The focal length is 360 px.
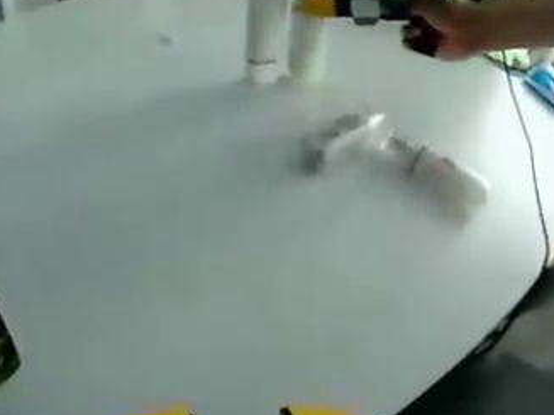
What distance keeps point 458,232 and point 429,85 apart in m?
0.335

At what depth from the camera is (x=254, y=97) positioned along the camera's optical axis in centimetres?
41.0

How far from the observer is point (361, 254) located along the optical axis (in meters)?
0.267

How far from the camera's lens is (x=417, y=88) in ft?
1.679

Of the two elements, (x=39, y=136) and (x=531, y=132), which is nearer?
(x=39, y=136)

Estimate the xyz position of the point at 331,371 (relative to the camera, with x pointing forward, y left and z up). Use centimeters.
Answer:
(20.1, -3.5, -9.8)

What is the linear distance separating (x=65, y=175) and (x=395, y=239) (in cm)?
29.4

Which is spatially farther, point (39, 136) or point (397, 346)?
point (39, 136)

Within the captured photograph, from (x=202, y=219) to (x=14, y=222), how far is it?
16.3cm

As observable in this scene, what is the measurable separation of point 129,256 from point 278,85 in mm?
297

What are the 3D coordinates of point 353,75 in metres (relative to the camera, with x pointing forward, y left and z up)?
(0.501, -0.114, 0.196)

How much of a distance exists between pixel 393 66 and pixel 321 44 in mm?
209

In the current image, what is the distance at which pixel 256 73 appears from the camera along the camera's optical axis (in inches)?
16.65

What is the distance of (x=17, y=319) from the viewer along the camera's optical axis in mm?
188

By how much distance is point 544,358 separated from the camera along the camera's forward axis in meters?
0.224

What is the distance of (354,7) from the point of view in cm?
35.7

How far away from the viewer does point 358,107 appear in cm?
42.8

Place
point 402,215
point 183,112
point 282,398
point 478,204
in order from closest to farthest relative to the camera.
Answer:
point 282,398
point 402,215
point 478,204
point 183,112

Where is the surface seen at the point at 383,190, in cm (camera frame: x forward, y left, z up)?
(32.4, -9.9, 1.7)

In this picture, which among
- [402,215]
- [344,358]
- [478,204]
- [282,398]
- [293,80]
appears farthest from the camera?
[293,80]

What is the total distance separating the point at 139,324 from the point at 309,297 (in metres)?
0.112

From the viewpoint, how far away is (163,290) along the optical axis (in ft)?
0.734

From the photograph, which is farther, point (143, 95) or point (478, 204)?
point (143, 95)
